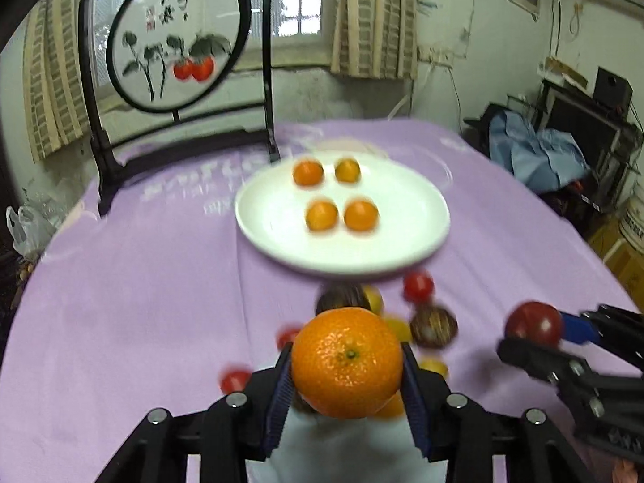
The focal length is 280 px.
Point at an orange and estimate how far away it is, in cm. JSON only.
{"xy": [346, 358], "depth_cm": 9.1}
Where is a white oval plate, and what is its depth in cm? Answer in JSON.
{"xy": [413, 227], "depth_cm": 32.5}
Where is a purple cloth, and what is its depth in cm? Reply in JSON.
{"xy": [140, 301], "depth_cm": 22.8}
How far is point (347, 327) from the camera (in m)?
0.10
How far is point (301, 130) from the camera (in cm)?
53.3
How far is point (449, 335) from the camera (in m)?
0.21
